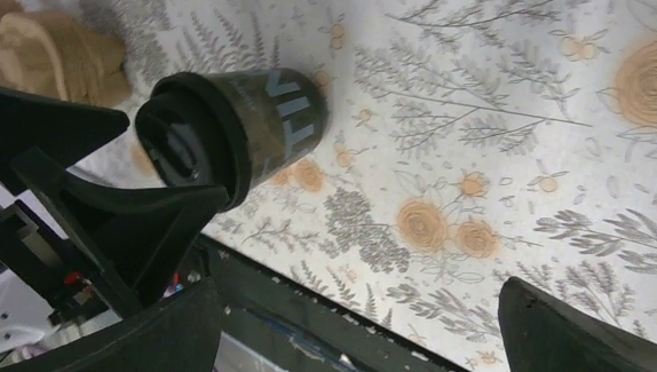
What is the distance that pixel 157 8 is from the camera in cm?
45.8

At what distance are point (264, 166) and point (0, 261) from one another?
15.1 cm

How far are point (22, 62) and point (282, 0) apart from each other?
0.949ft

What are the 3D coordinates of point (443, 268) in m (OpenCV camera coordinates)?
(0.084, 0.060, 0.351)

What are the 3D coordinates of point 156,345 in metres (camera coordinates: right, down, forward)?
(-0.036, 0.033, 0.103)

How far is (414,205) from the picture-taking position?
0.350 metres

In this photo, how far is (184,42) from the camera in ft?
1.478

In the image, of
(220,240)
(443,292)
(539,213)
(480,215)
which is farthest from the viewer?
(220,240)

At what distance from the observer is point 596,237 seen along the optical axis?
0.273 metres

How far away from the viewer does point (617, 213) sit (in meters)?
0.262

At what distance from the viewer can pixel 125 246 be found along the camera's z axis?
0.229 m

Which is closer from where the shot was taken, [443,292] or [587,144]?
[587,144]

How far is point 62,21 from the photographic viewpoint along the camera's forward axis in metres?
0.460

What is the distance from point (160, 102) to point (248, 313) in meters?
0.300

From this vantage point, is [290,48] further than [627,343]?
Yes

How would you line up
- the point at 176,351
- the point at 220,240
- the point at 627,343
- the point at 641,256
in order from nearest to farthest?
the point at 627,343 < the point at 176,351 < the point at 641,256 < the point at 220,240

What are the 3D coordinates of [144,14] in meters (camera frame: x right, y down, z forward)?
(-0.166, -0.155, 0.472)

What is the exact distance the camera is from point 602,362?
7.9 centimetres

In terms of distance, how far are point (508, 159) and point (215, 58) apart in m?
0.261

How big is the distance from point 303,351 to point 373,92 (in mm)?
284

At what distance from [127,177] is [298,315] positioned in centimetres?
28.1

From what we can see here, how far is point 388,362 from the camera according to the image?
1.388 ft
